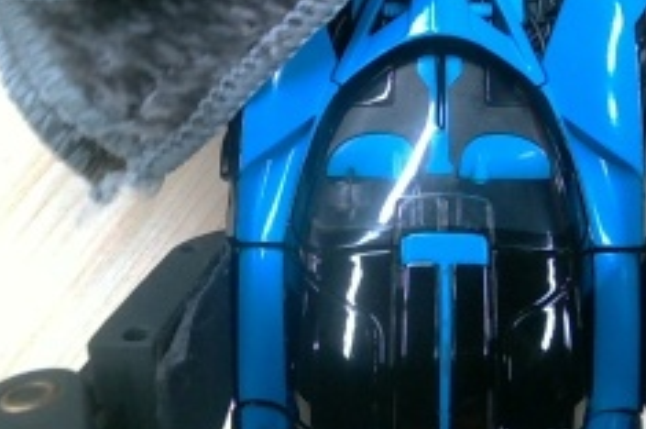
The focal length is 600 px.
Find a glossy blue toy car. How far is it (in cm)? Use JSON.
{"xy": [438, 144], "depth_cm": 8.1}
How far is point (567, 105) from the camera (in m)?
0.082
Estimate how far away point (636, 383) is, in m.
0.080
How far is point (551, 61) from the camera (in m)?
0.083
